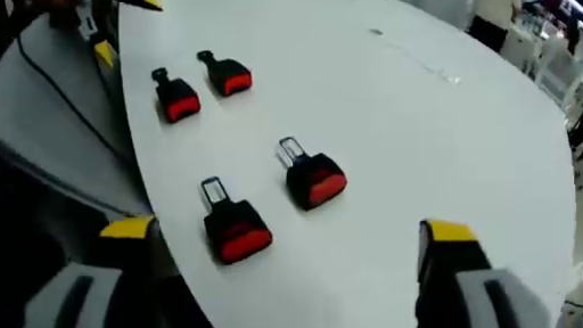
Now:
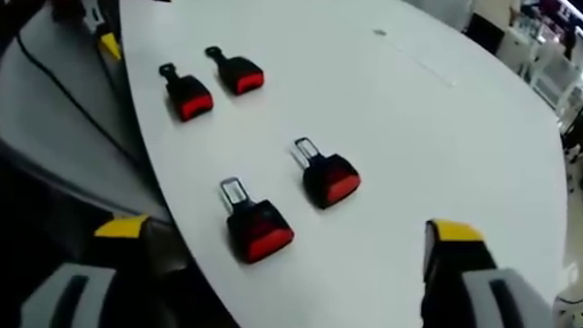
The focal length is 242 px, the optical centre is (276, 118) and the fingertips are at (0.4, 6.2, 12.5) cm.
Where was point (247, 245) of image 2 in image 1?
[222, 245]
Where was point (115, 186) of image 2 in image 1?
[107, 187]
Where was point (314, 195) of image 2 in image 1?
[298, 196]
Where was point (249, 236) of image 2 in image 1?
[226, 236]
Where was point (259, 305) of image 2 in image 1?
[234, 309]
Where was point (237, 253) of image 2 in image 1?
[214, 254]
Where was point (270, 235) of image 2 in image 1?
[247, 236]
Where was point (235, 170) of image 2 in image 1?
[218, 170]
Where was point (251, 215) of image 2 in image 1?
[228, 215]
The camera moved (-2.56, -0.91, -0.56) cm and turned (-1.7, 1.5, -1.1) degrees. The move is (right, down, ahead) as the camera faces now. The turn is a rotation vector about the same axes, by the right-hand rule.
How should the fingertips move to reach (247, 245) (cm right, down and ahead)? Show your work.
Match in image 1: (222, 245)
Lens distortion: too large to triangulate
Depth ≈ 18.3 cm
Right of the camera ≈ -2.4 cm
Down from the camera ≈ 10.7 cm
From the fingertips = (right, down, depth) - fingertips = (-2.4, 10.7, 18.3) - (0.4, 6.2, 12.5) = (-2.8, 4.5, 5.8) cm
Between the fingers? no
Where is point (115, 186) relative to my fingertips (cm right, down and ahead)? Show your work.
Match in image 1: (107, 187)
Lens distortion: too large to triangulate
Depth ≈ 17.6 cm
Right of the camera ≈ -14.4 cm
Down from the camera ≈ 6.1 cm
From the fingertips = (right, down, depth) - fingertips = (-14.4, 6.1, 17.6) - (0.4, 6.2, 12.5) = (-14.8, -0.1, 5.1) cm
Between the fingers? no
